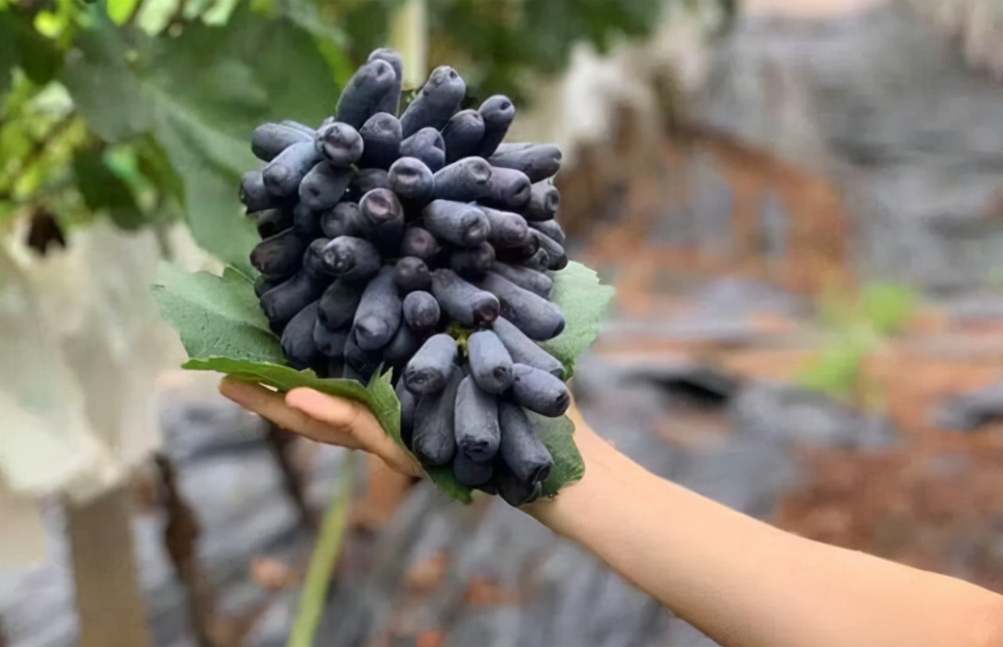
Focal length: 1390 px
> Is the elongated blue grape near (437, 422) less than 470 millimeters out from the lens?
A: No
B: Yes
A
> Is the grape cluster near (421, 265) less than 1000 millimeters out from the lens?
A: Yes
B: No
A
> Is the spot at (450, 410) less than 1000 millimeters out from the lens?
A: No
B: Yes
B
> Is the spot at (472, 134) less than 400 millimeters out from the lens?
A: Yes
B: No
B
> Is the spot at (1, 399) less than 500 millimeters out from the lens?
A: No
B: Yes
A
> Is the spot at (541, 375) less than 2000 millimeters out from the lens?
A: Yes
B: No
A
